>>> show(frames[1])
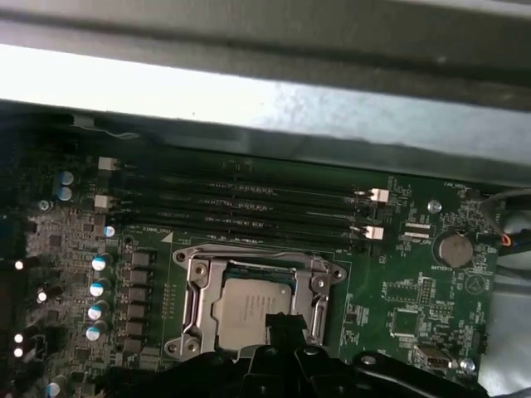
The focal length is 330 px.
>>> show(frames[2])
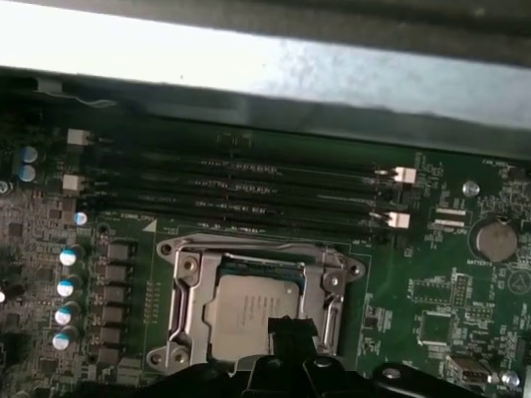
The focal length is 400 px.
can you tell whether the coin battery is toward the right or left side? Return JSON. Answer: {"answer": "right"}
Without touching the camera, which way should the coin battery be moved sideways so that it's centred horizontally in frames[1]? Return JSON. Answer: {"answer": "left"}
